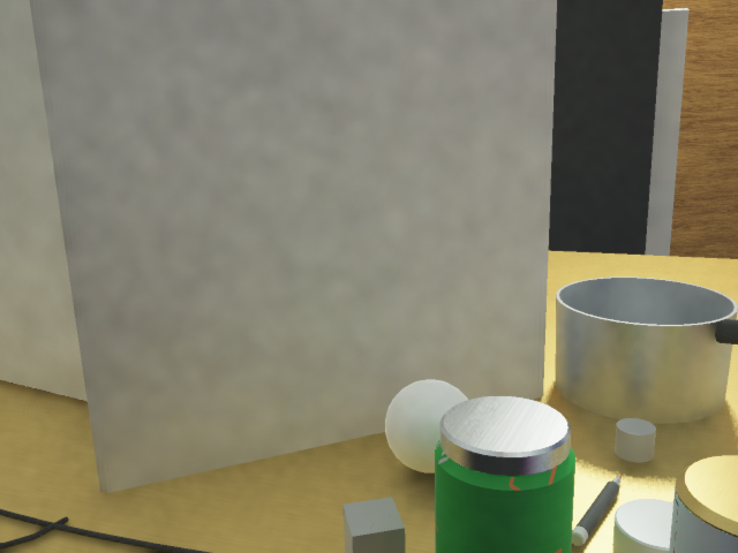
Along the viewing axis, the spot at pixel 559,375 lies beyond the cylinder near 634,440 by 0.14 metres.
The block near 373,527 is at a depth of 0.43 metres.
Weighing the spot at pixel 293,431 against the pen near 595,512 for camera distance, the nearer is the pen near 595,512.
